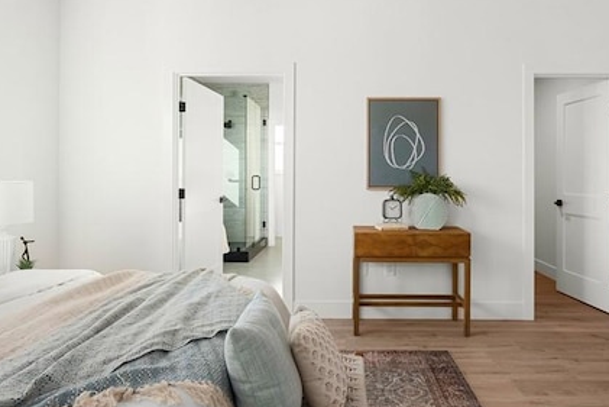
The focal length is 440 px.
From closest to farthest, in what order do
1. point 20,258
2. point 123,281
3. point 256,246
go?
point 123,281
point 20,258
point 256,246

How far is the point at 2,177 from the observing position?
3204 mm

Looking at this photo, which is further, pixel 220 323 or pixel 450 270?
pixel 450 270

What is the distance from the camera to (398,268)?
11.8ft

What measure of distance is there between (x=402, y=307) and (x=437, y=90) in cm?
178

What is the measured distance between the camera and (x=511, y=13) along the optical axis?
11.0 feet

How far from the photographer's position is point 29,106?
11.2 ft

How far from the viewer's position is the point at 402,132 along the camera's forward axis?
11.5ft

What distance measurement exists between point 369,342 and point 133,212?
2138mm

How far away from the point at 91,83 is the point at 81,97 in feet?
0.47

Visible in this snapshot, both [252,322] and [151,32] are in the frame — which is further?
[151,32]

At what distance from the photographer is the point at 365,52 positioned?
137 inches

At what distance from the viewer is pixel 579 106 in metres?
3.87

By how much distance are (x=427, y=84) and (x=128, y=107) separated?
96.0 inches

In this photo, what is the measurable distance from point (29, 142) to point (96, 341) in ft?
8.48

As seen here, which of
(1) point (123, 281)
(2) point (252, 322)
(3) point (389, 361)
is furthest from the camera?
(3) point (389, 361)

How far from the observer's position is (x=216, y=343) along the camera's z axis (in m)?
1.45

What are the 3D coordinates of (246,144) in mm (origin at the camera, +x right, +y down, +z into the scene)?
(-820, -873, 6462)

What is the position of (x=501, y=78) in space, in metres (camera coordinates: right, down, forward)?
(1.59, -1.01, 3.41)

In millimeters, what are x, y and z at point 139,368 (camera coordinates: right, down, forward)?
(-438, 440, 1264)

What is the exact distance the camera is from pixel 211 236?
13.6ft

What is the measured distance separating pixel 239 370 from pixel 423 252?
2.20 meters

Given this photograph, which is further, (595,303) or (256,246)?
(256,246)
